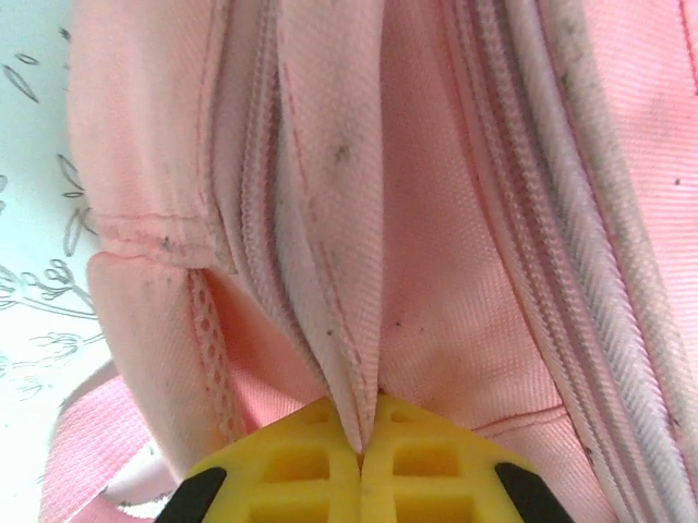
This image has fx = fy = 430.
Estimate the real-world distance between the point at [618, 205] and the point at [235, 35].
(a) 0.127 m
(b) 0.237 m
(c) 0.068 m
c
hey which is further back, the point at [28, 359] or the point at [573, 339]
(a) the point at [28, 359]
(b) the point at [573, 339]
a
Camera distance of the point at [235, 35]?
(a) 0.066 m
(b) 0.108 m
a
